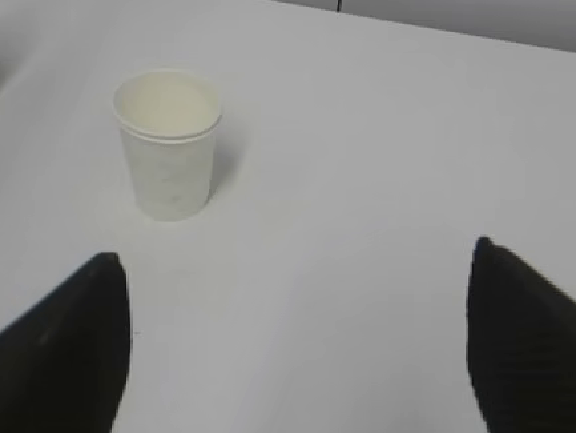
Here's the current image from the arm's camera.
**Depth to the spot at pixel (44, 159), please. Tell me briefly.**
Depth: 51.4 cm.

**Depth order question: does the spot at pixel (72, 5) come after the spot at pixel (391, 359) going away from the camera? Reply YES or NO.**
YES

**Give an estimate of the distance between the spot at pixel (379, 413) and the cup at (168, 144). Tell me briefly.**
About 20.6 cm.

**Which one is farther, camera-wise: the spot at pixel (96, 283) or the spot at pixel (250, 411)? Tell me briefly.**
Farther: the spot at pixel (250, 411)

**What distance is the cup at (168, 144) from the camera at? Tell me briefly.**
The cup at (168, 144) sits about 41.3 cm away.

